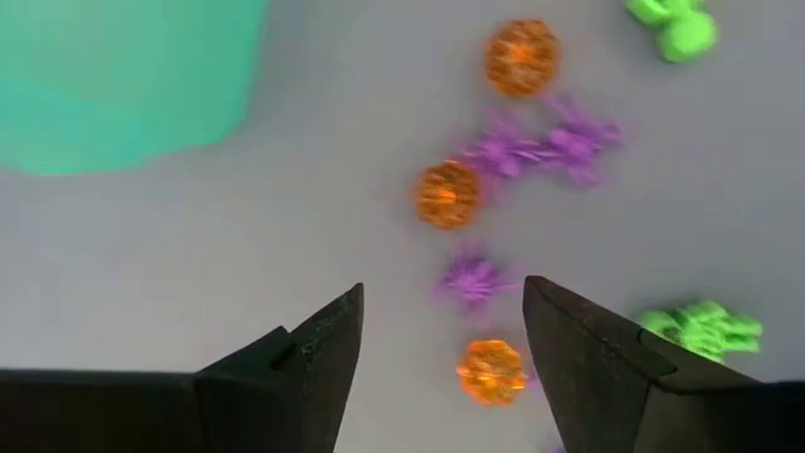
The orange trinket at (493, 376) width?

2.4 cm or so.

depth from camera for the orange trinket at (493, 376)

It's about 15.6 cm away.

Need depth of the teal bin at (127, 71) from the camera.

About 16.4 cm from the camera.

